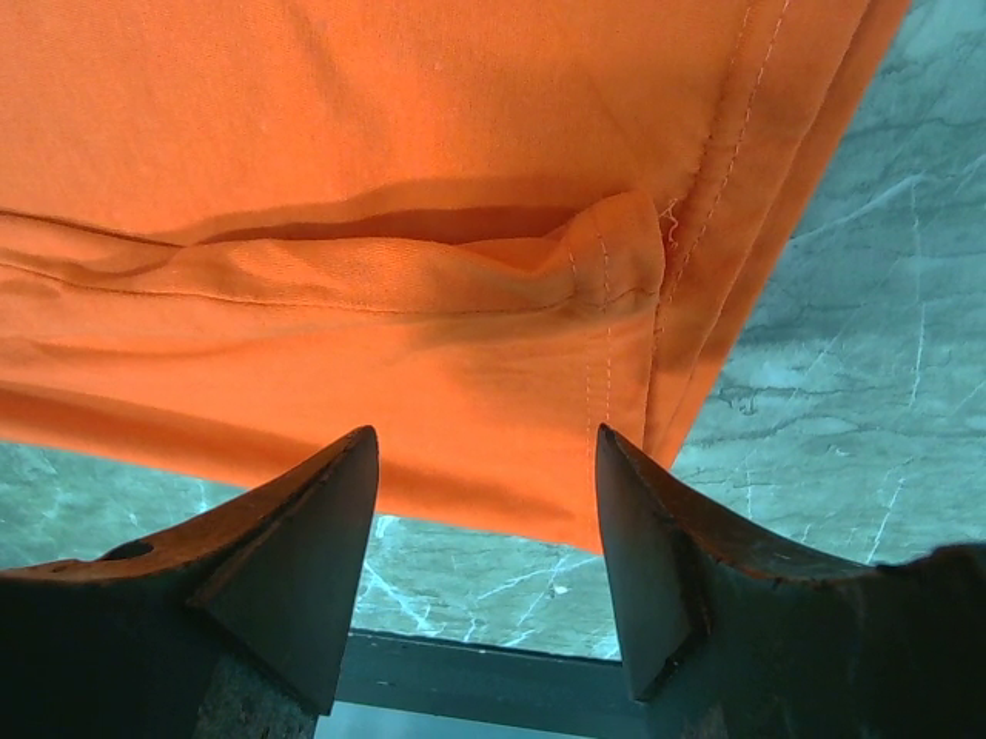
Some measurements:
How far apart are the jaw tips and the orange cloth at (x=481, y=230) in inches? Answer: Something like 2.0 in.
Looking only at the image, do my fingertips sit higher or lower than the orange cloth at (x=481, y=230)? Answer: The fingertips are lower in the image.
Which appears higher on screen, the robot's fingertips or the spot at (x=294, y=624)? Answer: In the shot, the robot's fingertips appear higher than the spot at (x=294, y=624).
